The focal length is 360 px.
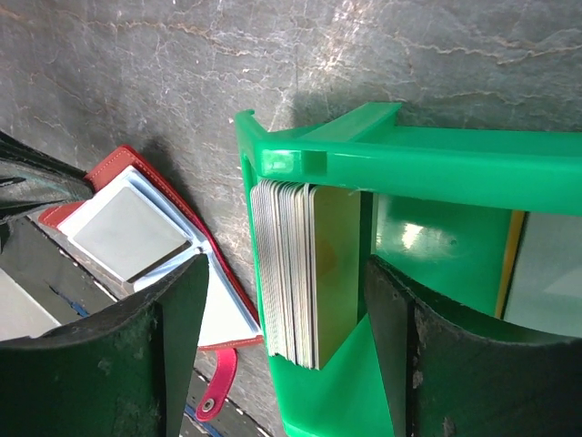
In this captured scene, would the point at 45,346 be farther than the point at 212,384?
No

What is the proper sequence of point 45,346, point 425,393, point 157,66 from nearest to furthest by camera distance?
point 45,346, point 425,393, point 157,66

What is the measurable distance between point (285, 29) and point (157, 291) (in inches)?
4.86

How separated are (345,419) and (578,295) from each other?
110 millimetres

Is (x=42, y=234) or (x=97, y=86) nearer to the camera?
(x=97, y=86)

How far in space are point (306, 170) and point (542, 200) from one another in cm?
5.1

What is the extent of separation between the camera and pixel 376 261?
133 millimetres

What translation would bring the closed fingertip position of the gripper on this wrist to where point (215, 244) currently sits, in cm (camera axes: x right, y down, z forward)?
(-4.6, -0.2, 8.4)

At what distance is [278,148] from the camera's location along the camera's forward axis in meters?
0.09

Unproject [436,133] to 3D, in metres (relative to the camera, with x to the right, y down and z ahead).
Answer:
(0.055, -0.033, 0.134)

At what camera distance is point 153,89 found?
0.20m

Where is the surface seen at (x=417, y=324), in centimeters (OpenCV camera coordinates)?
(3.2, 2.6, 8.7)

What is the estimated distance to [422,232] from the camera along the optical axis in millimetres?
165

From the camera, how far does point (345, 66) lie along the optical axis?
0.15 meters

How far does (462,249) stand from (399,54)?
89 mm

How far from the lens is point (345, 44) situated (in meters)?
0.15

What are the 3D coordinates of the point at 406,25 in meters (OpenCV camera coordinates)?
(0.045, -0.074, 0.135)

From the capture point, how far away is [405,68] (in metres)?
0.14

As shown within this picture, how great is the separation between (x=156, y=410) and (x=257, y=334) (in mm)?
156

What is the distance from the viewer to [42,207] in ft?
0.71

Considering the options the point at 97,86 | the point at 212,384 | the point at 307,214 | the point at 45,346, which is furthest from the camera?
the point at 212,384

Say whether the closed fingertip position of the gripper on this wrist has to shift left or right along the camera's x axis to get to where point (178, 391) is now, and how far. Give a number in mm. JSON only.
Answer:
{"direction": "left", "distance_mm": 32}

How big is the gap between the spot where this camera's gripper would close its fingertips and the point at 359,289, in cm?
3.4

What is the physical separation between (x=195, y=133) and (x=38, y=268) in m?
0.28

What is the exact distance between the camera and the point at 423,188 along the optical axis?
82 mm

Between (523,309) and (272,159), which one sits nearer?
(272,159)

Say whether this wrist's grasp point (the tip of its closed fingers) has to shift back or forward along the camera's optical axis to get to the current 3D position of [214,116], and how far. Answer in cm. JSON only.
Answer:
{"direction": "forward", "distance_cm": 4.3}
